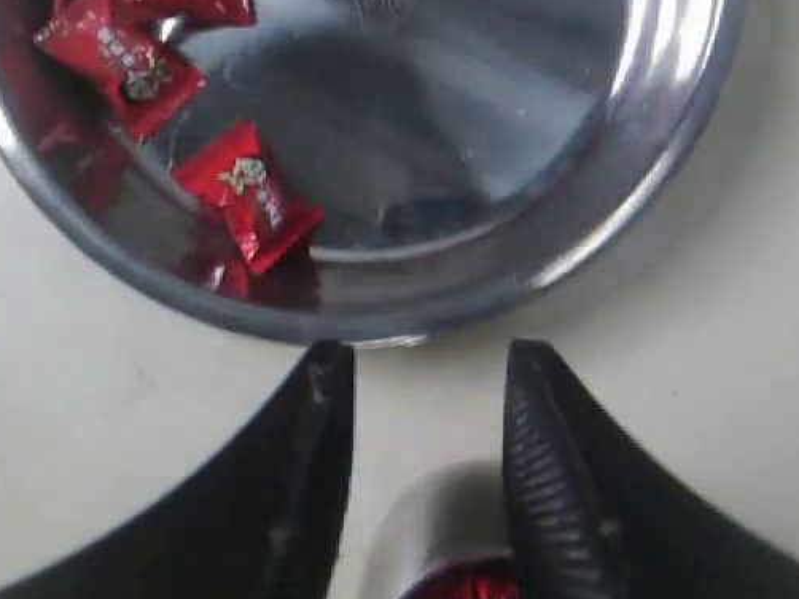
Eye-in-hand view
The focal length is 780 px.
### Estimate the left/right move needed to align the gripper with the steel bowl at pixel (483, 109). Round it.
2 cm right.

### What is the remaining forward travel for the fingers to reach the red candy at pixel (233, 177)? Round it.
13 cm.

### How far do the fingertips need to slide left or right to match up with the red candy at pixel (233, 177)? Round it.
6 cm left.

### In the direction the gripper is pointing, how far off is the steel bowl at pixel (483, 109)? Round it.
15 cm.

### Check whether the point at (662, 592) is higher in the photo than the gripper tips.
No.

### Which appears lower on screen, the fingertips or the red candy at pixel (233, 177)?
The fingertips.

